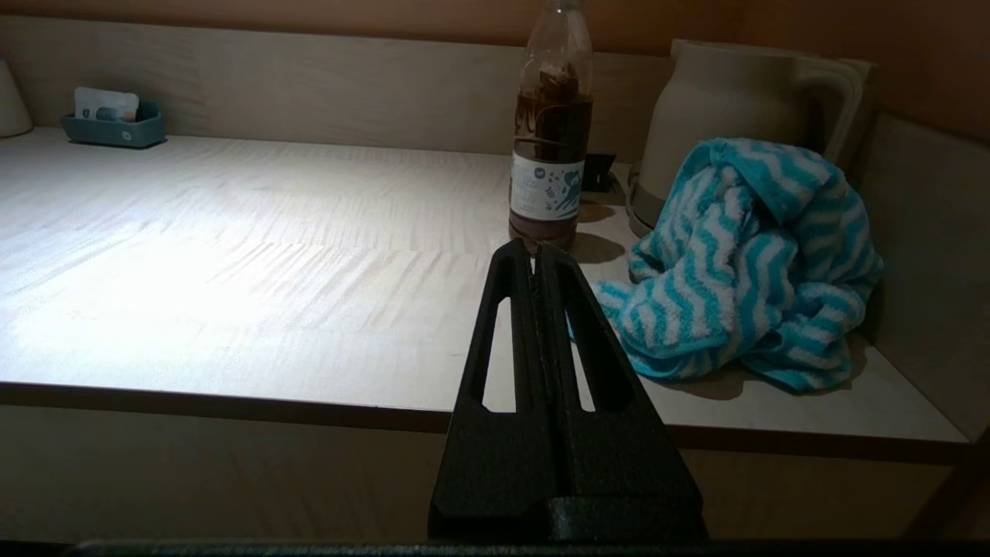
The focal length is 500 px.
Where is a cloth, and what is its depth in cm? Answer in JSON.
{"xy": [758, 264], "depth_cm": 33.1}
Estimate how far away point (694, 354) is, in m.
0.32
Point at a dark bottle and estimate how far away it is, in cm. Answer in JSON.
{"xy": [554, 76], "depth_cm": 40.0}
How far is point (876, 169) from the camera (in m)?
0.38
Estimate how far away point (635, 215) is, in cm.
53.7
